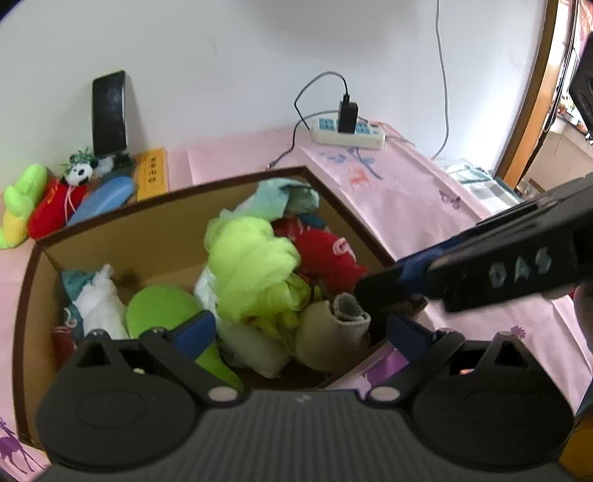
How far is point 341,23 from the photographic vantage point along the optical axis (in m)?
0.473

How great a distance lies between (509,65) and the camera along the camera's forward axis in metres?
0.726

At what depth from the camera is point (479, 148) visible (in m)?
1.024

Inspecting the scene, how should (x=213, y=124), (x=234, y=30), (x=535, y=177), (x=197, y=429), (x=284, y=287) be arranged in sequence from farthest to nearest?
(x=535, y=177)
(x=213, y=124)
(x=234, y=30)
(x=284, y=287)
(x=197, y=429)

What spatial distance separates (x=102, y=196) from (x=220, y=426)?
453 mm

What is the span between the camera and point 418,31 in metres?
0.537

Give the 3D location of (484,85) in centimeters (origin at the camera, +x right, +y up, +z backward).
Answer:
(69.3, 62.7, -76.2)

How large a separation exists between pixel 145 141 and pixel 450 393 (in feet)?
2.090

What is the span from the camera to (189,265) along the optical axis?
32.0 centimetres

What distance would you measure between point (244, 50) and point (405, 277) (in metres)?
0.554

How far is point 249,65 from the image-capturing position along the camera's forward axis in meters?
0.477

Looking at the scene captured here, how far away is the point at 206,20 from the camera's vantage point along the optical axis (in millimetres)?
368

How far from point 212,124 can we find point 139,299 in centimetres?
46.4

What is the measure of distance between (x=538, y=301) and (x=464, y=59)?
80.7cm

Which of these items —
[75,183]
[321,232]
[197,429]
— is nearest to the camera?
[197,429]

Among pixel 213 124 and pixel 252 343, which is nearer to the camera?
pixel 252 343

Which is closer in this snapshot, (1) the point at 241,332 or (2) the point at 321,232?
(1) the point at 241,332

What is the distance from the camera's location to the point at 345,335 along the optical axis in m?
0.170

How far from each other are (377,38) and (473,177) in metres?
0.557

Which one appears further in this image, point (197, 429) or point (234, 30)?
point (234, 30)

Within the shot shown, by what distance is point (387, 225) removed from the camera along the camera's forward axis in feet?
1.354

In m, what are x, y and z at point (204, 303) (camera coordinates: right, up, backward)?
(-0.094, -0.053, -0.240)

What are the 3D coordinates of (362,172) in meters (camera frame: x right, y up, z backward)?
(0.111, 0.144, -0.518)
